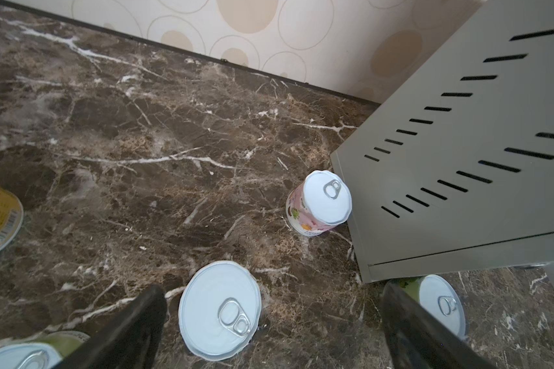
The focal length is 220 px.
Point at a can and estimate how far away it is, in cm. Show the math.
Pixel: (319, 200)
Edge pixels: (290, 223), (345, 184)
Size in pixels = √((345 - 290)² + (223 - 184)²) = 67 px
True size ≈ 9.4 cm
Distance from the camera = focal length · true size / size in pixels = 220 · 9.4 / 67 = 30.9 cm
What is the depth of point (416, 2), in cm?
39.2
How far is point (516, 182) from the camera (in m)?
0.177
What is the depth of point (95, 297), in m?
0.219
